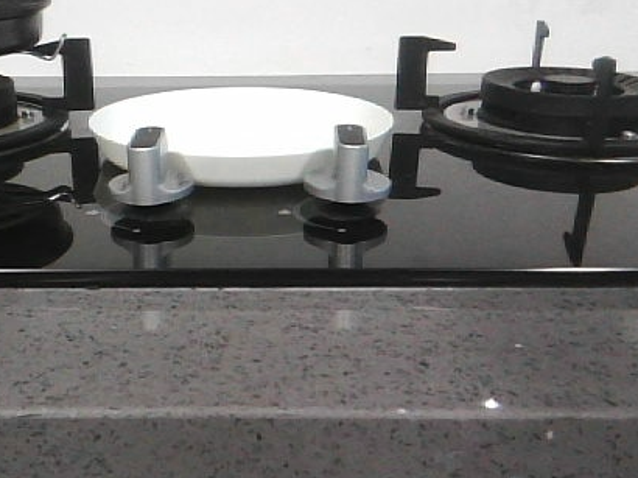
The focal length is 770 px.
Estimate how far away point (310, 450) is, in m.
0.237
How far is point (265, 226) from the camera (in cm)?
40.0
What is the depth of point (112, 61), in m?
0.784
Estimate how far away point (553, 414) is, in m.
0.231
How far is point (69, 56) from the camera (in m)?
0.524
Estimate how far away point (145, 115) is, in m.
0.523
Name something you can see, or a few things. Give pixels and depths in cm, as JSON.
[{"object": "black glass cooktop", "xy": [204, 182], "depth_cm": 39.7}]
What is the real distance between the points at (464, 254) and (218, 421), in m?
0.674
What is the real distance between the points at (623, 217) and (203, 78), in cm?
47.9
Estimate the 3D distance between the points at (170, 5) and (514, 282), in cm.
56.0
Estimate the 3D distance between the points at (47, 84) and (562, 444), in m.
0.681
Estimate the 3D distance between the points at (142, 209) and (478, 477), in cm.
19.6
